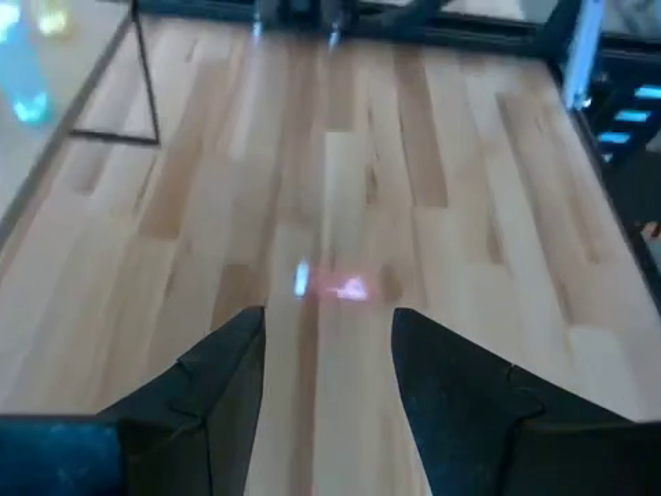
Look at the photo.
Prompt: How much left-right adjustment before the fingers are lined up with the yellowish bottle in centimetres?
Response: 19 cm left

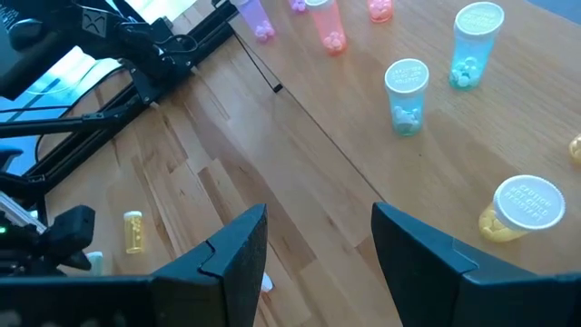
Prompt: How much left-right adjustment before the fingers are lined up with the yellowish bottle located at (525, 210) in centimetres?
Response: 10 cm right

